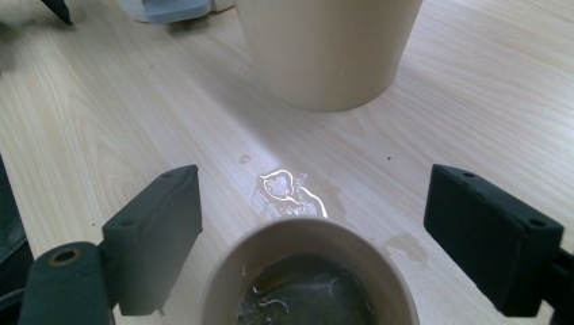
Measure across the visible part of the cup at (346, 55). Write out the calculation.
Actual span ≈ 12.0 cm
Endpoints: (251, 55), (401, 55)
Span in pixels = 401 - 251 = 150 px
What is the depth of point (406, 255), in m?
0.18
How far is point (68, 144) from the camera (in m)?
0.26
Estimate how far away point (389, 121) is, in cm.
23.9
